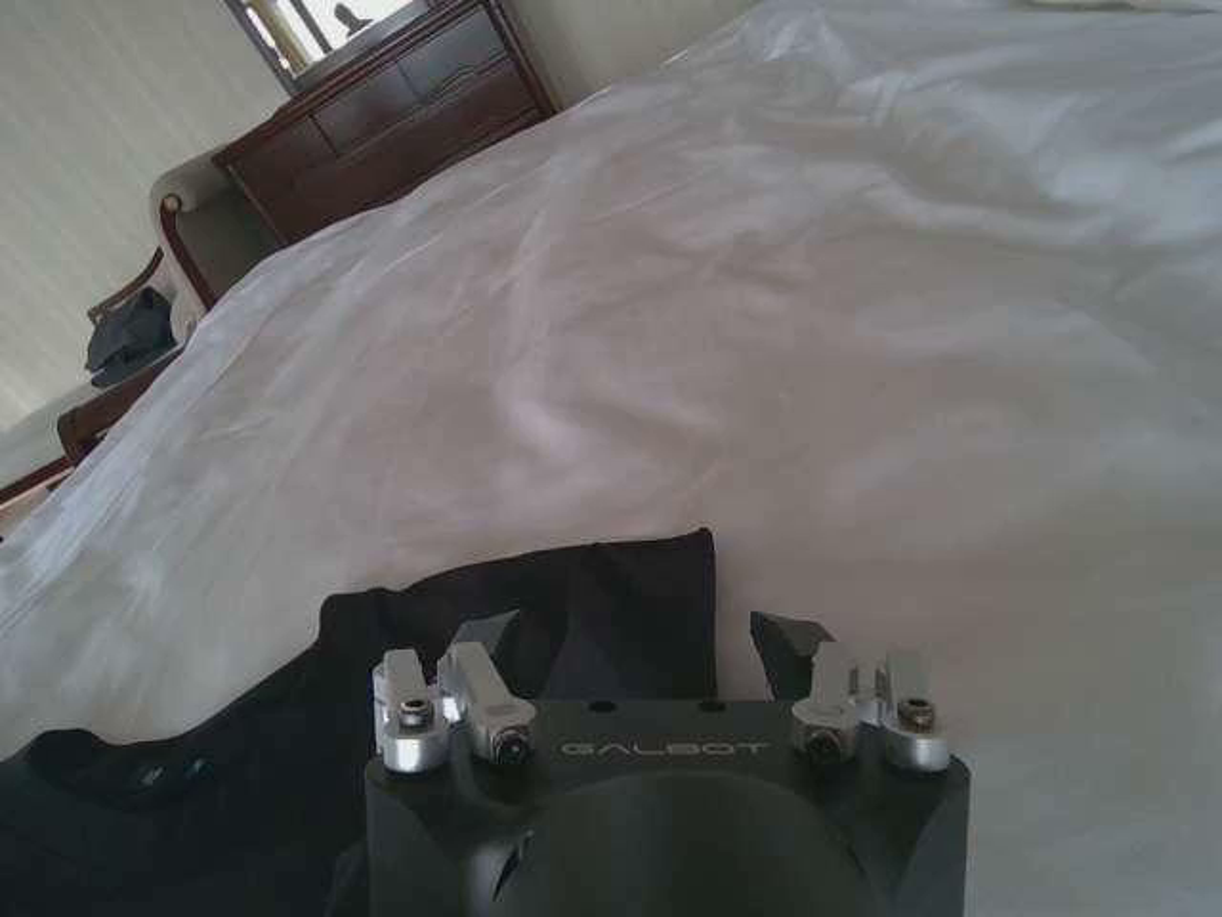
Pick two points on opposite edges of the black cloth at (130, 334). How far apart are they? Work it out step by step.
Real size ≈ 39.1 cm
Edges: (86, 363), (169, 311)
Size in pixels = √((169 − 86)² + (363 − 311)²) = 98 px
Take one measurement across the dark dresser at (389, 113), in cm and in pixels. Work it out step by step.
Real size ≈ 110.5 cm
Edges: (245, 191), (520, 44)
Size in pixels = √((520 − 245)² + (191 − 44)²) = 312 px
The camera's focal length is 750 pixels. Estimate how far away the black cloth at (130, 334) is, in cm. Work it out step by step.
Depth = focal length × real size ÷ size in pixels = 750 × 39.1 ÷ 98 = 299.2 cm
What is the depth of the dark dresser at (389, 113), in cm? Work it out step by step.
Depth = focal length × real size ÷ size in pixels = 750 × 110.5 ÷ 312 = 265.6 cm
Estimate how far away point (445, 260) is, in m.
0.744
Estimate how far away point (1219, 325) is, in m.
0.237
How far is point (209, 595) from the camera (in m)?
0.420
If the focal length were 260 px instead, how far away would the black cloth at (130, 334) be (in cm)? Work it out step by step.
Depth = focal length × real size ÷ size in pixels = 260 × 39.1 ÷ 98 = 103.7 cm
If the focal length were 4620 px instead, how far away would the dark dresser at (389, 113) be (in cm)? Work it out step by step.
Depth = focal length × real size ÷ size in pixels = 4620 × 110.5 ÷ 312 = 1636.2 cm
